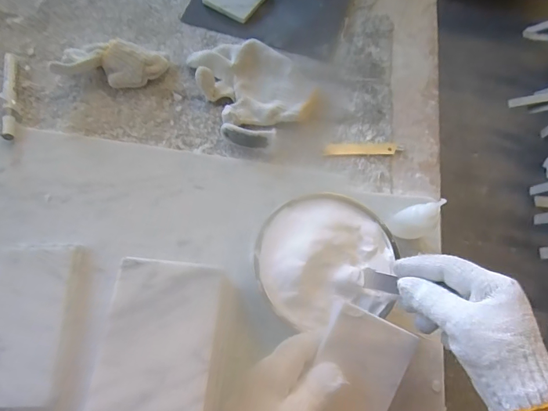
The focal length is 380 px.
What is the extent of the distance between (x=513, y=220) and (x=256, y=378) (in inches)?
54.80

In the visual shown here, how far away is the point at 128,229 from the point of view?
16.77 inches

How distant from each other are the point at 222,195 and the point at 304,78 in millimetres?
204

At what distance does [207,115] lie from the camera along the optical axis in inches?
19.63

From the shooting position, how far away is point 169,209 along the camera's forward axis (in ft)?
1.446

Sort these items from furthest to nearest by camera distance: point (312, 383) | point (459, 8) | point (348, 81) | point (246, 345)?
point (459, 8), point (348, 81), point (246, 345), point (312, 383)

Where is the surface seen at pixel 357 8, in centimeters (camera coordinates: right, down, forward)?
(12.9, -30.3, 58.4)

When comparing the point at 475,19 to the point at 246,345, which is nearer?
the point at 246,345

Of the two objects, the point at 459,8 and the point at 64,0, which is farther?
the point at 459,8

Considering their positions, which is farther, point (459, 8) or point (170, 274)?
point (459, 8)

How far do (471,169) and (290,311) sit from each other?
133.1 centimetres

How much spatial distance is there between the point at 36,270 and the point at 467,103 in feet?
5.067

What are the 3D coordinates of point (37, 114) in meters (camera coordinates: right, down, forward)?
(-0.312, -0.120, 0.482)

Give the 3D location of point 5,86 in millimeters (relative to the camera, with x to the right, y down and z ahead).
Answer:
(-352, -155, 478)

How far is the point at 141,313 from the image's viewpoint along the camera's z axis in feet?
0.859

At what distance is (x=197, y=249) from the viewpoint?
1.399 ft

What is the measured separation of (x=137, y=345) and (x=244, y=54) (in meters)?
0.406

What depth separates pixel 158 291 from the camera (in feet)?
0.882

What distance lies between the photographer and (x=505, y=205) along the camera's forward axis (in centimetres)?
139.8

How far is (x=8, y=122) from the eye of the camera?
455mm

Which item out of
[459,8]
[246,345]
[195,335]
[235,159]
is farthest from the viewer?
[459,8]

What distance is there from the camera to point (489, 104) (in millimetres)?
1455

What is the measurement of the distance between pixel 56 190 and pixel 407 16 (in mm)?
560
